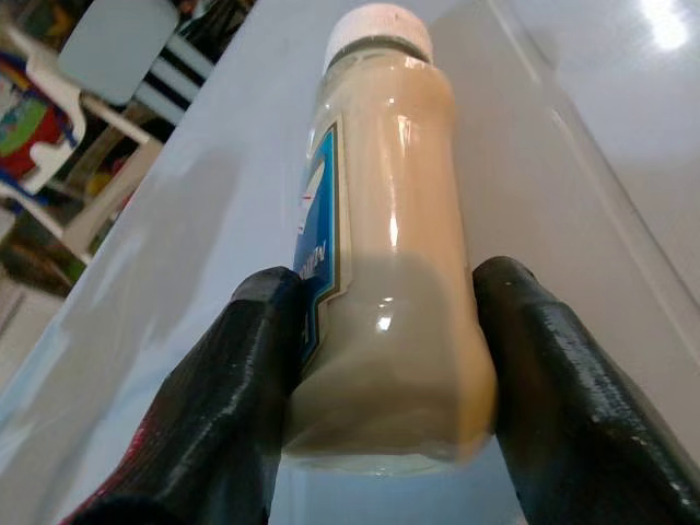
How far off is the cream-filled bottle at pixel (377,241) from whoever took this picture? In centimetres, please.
That's 8.3 centimetres.

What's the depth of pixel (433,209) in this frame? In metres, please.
0.087 metres, roughly.

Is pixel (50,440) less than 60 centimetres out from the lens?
yes

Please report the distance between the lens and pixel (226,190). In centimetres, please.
Pixel (226,190) sits about 23.4 centimetres away.

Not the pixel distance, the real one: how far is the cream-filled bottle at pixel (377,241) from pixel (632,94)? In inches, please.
Approximately 3.9 inches.

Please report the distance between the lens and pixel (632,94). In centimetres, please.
Approximately 12.6 centimetres.

